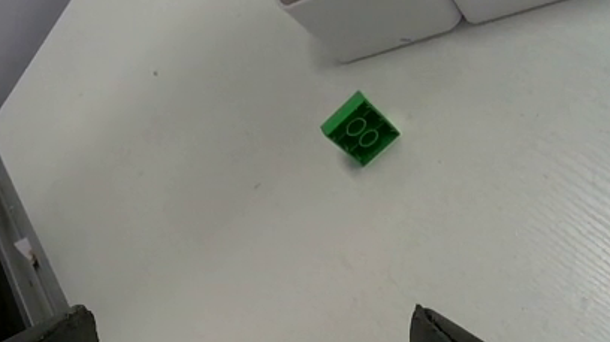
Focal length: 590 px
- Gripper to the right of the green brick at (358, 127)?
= No
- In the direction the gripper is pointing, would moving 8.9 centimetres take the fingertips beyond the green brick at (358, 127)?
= No
